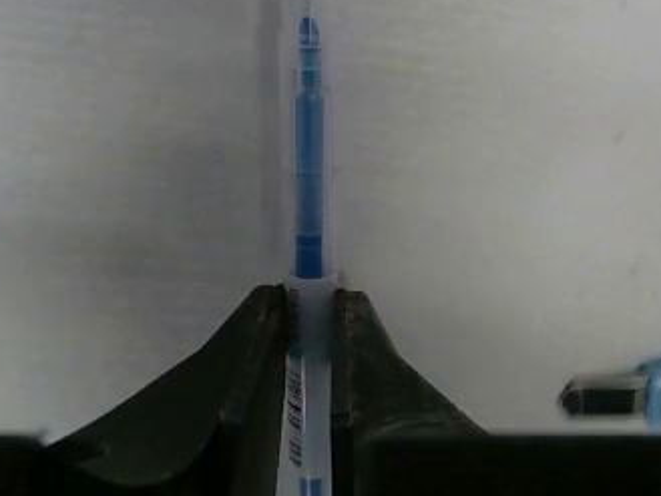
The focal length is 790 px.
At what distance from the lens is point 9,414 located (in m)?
0.164

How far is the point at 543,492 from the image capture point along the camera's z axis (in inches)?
1.28

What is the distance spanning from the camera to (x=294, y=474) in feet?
0.574

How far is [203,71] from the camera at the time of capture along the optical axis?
0.437 ft

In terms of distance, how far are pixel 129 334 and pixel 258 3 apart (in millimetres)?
70

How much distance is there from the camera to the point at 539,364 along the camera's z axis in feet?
0.559

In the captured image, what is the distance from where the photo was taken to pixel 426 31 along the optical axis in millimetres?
133

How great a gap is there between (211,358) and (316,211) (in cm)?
4.8

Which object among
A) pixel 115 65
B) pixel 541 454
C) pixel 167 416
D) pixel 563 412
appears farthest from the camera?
pixel 563 412

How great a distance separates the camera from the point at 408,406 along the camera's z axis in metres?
0.089

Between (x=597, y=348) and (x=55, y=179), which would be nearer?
(x=55, y=179)

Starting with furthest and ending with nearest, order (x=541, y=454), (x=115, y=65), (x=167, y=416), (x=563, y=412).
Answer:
(x=563, y=412)
(x=115, y=65)
(x=167, y=416)
(x=541, y=454)

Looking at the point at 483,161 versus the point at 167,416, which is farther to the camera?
the point at 483,161

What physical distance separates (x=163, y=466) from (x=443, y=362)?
0.347ft

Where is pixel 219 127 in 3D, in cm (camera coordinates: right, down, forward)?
(-1.9, -2.1, 13.8)

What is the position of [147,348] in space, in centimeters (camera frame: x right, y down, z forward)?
(-3.7, 2.0, 15.9)

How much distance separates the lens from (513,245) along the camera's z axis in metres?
0.155

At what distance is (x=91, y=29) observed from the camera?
12.8cm

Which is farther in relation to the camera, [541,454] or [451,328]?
[451,328]

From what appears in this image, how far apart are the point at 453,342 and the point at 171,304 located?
0.058m

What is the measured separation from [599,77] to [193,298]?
8.6 centimetres

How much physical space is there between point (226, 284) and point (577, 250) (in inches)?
2.76

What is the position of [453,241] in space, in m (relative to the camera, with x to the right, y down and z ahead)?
(0.024, -0.001, 0.154)
